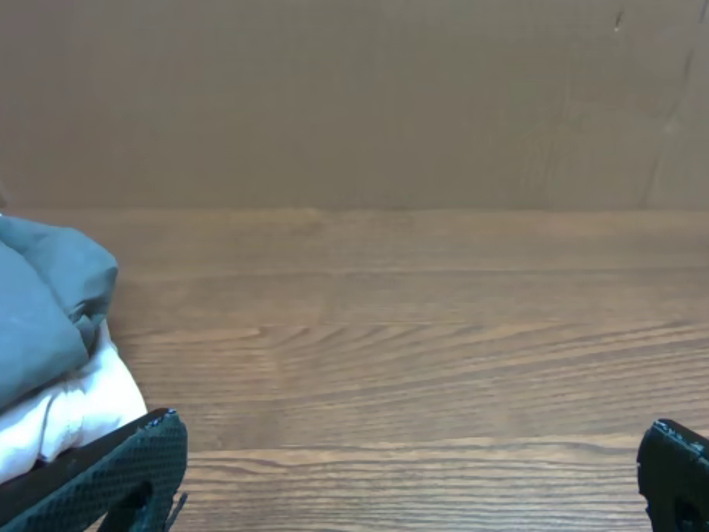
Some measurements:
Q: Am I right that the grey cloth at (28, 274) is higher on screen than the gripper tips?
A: yes
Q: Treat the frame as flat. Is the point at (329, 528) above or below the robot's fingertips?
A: below
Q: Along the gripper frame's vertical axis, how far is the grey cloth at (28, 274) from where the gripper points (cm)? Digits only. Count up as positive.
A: -5.8
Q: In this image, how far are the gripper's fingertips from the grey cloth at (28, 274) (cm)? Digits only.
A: 30.5
